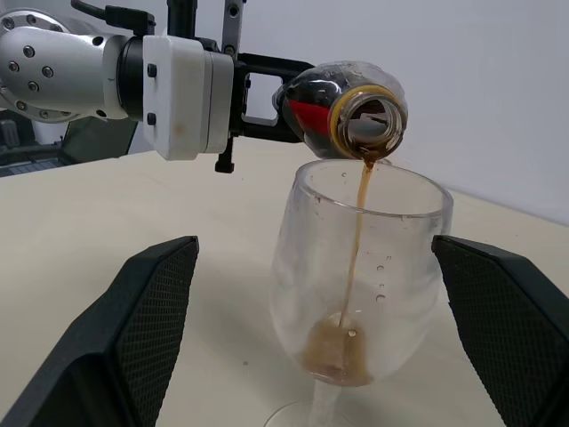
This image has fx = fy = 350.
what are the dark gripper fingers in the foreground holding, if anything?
they don't seem to be gripping anything, they're just open on either side of the glass.
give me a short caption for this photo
a robot arm pours a brown drink into a stemmed glass.
Can you tell how far the spot at pixel (542, 342) is from the camera?
6.1cm
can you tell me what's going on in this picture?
a robot arm is tipping a bottle to pour a brown drink into a clear stemmed glass on a pale table, with two dark gripper fingers in the foreground.
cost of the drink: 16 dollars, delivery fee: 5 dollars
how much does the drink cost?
16 dollars
